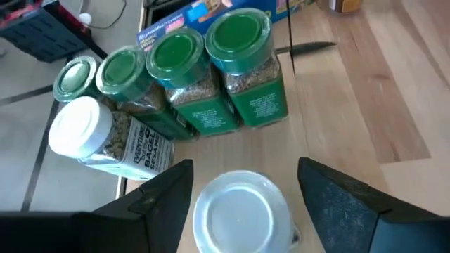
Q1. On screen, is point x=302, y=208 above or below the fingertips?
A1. below

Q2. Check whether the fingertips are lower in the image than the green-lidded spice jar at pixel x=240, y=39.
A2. yes

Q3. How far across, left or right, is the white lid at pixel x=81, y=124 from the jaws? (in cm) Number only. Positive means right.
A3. -10.8

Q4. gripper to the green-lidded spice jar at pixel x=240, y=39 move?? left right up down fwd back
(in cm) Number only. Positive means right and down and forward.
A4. (-0.2, -5.9, 5.7)

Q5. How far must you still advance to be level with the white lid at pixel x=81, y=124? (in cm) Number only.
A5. 4.7

